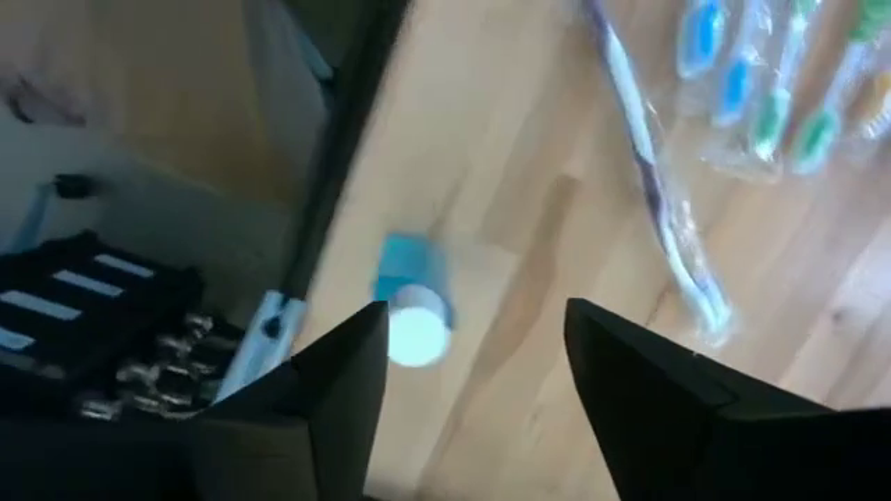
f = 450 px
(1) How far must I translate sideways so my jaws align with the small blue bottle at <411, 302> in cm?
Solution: 2.1 cm left
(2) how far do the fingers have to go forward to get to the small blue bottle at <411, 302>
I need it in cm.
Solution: about 3.8 cm
